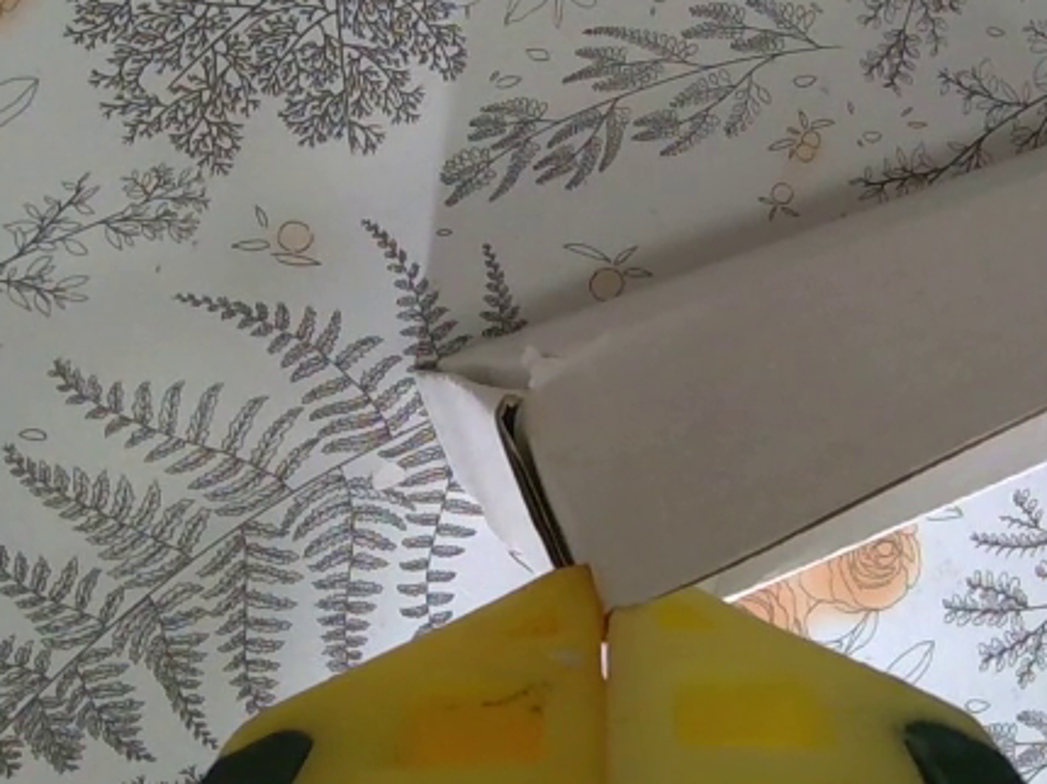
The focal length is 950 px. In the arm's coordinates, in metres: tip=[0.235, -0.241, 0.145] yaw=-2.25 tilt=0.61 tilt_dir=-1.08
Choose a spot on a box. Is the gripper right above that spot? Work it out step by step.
Box: at (714, 429)
Where the gripper would land: (458, 484)
Gap right in the image: about 0.017 m
Gap up in the image: about 0.017 m
Image right, in the arm's axes = (cos(yaw), sin(yaw)) = (cos(-2.25), sin(-2.25)) = (-0.628, -0.778)
Image up, in the arm's axes = (-sin(yaw), cos(yaw)) = (0.778, -0.628)
Move = gap right * image right + gap up * image up = 0.017 * (-0.628, -0.778) + 0.017 * (0.778, -0.628) = (0.003, -0.024) m
Target = tip + move = (0.235, -0.241) + (0.003, -0.024) = (0.238, -0.265) m
Length of the move = sqrt(0.003^2 + (-0.024)^2) = 0.024 m
Lined up (within 0.02 m)? 0.024 >= 0.02, so no
